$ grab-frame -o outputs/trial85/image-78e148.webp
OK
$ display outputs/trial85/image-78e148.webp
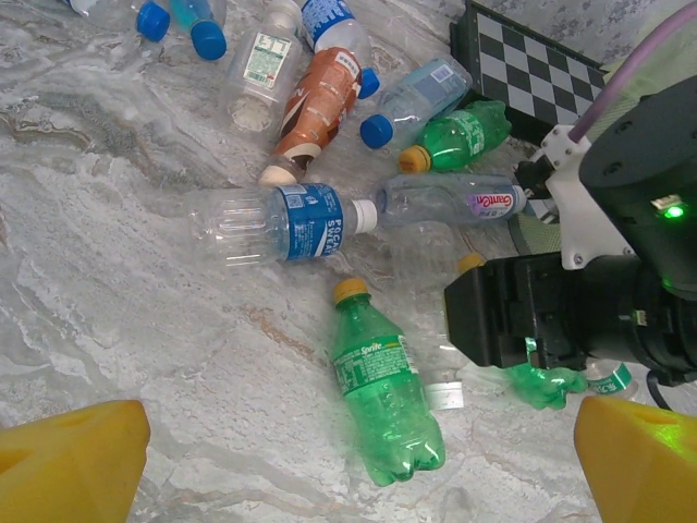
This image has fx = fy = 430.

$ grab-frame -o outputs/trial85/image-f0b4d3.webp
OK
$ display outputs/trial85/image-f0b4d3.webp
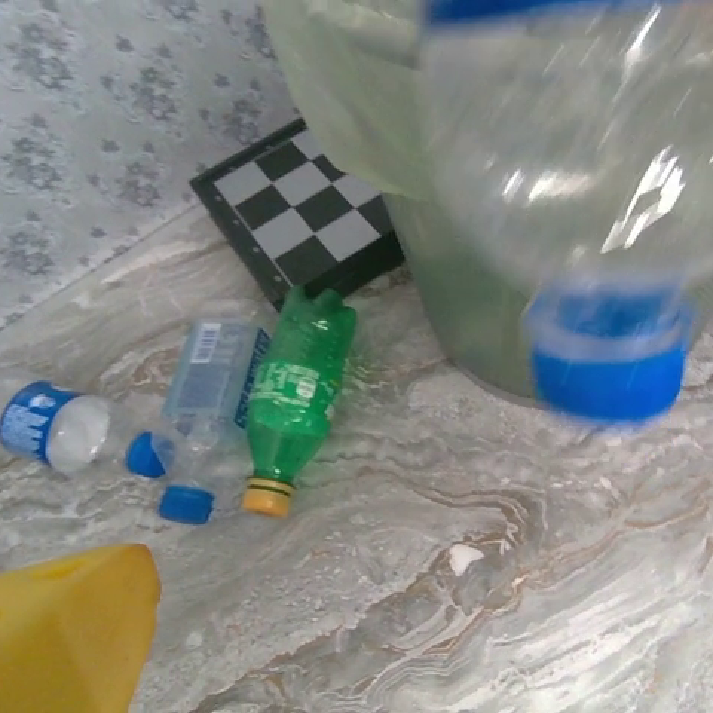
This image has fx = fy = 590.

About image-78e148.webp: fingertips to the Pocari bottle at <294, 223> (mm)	254
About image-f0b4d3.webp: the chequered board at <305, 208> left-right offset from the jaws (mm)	left by 118
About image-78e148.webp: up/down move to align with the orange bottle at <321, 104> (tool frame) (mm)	up by 33
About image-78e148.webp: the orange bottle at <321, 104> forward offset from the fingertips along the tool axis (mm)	353
